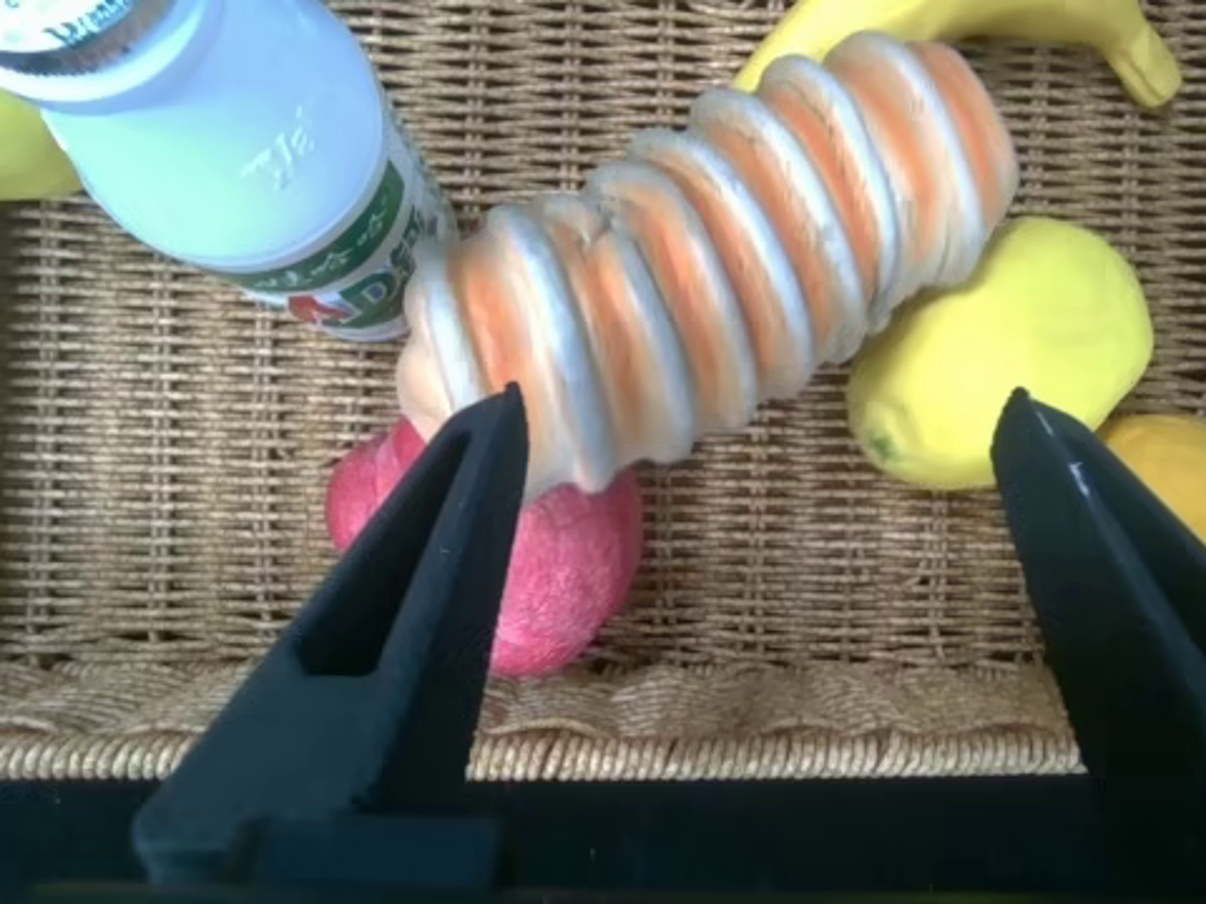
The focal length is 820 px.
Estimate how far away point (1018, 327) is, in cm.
19.2
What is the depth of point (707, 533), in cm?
24.4
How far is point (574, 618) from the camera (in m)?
0.197
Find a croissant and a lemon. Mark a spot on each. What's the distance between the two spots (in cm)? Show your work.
Croissant: pixel (657, 297), depth ≈ 15.6 cm
Lemon: pixel (1041, 327), depth ≈ 19.3 cm
Gap in the image plane ≈ 8.9 cm
Depth gap = 19.3 - 15.6 = 3.7 cm
Straight-line distance = √(gap in the image plane² + depth gap²) = √(8.9² + 3.7²) = 9.6 cm
